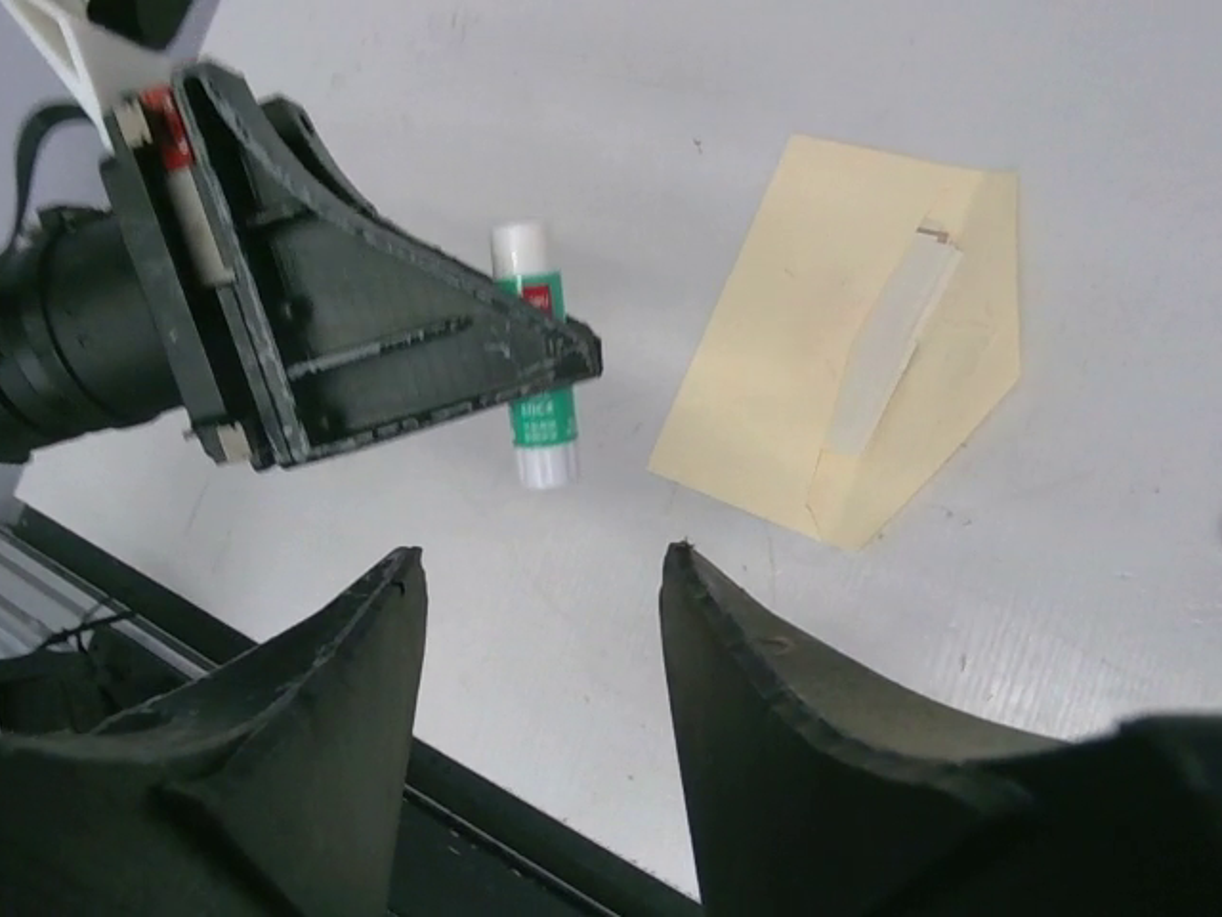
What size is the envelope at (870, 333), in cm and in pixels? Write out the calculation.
Real span ~ 22.0 cm
Opposite edges: (786, 526), (945, 164)
Span in pixels = sqrt((945 - 786)**2 + (526 - 164)**2) = 395 px
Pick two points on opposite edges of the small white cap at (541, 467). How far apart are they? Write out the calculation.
Real span ~ 1.8 cm
Opposite edges: (517, 470), (578, 464)
Span in pixels = sqrt((578 - 517)**2 + (470 - 464)**2) = 61 px
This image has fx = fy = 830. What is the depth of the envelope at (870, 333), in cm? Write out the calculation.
Distance from the camera = focal length * real span / span in pixels = 830 * 22.0 / 395 = 46.2 cm
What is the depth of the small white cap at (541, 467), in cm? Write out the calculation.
Distance from the camera = focal length * real span / span in pixels = 830 * 1.8 / 61 = 24.5 cm
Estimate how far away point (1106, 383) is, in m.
0.404
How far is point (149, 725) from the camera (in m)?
0.072
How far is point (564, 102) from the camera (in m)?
0.564
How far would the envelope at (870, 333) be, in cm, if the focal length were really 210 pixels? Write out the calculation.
Distance from the camera = focal length * real span / span in pixels = 210 * 22.0 / 395 = 11.7 cm
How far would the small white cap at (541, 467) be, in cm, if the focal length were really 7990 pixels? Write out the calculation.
Distance from the camera = focal length * real span / span in pixels = 7990 * 1.8 / 61 = 235.8 cm
